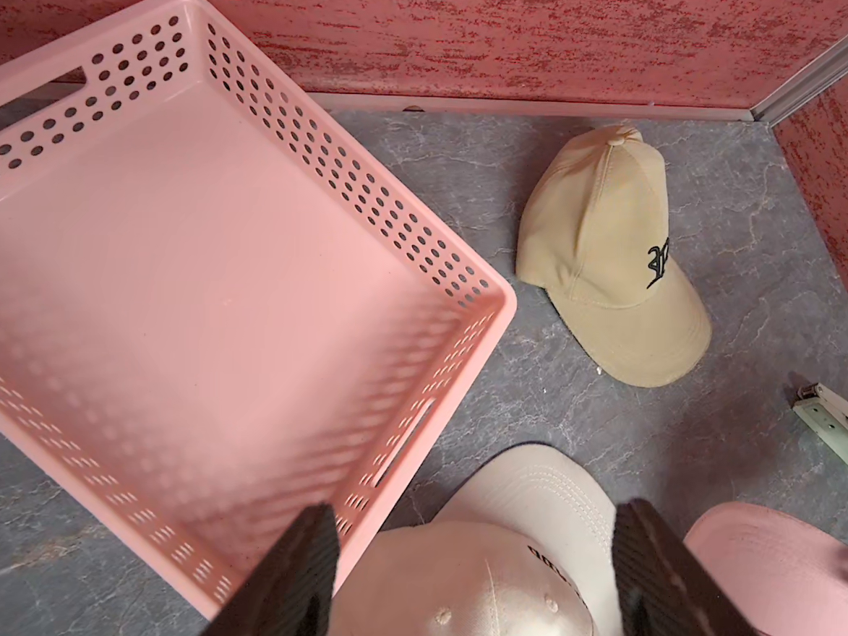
(1) how wide the baseball cap seen at <593, 223> is in centimeters? Digits only.
Solution: 13.2
(2) How big is the baseball cap seen at <593, 223> along its longest side in centimeters? Digits only.
Solution: 23.3
(3) How far away from the viewer does the baseball cap seen at <593, 223> sit in centimeters? Digits only.
Solution: 43.6
(4) Compare the depth of the pink basket seen at <160, 268> and the white cap seen at <478, 597>; which is closer to the camera?
Solution: white cap
